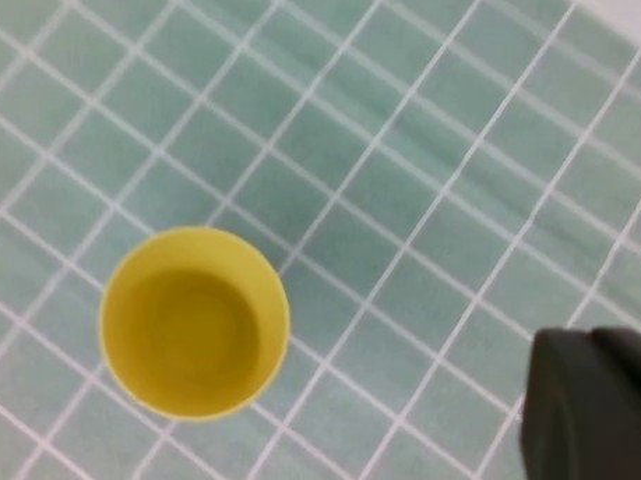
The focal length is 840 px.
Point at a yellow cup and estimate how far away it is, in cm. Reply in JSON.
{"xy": [194, 323], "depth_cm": 43.0}
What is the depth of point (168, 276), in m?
0.411
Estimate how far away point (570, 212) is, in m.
0.491
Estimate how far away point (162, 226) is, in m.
0.471
